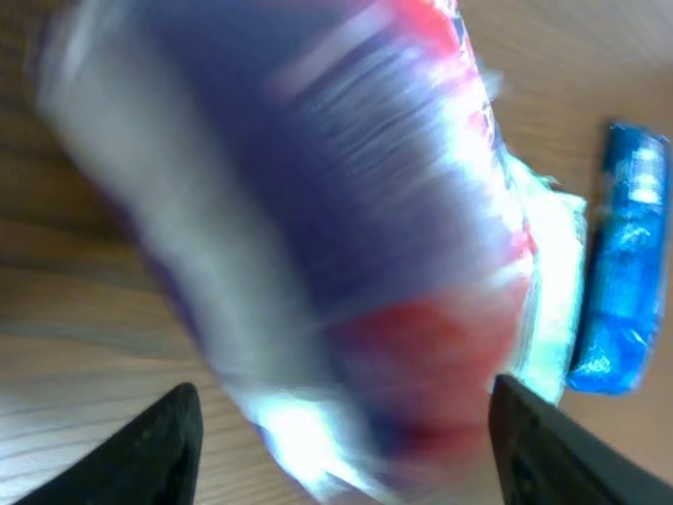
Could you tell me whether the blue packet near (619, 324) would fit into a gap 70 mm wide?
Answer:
Yes
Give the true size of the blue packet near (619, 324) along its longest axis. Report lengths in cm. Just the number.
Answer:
18.7
